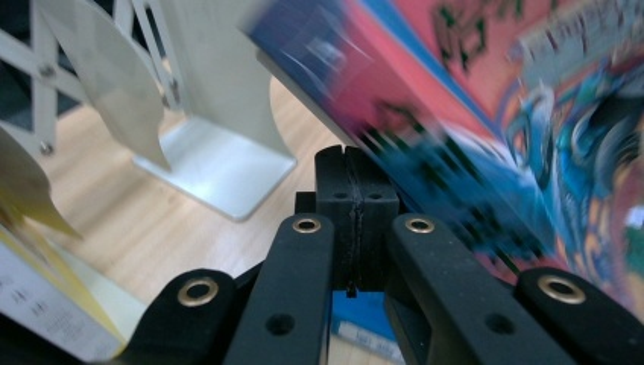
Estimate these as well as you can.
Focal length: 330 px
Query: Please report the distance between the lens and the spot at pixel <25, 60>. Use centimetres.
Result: ~22.1 centimetres
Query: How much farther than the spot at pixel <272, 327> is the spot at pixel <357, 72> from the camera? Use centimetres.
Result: ~3.7 centimetres
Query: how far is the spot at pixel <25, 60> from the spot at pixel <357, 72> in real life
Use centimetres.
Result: ~25.4 centimetres
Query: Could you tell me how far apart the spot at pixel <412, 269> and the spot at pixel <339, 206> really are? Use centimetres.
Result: ~2.9 centimetres
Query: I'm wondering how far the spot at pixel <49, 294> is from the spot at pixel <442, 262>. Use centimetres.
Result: ~13.8 centimetres
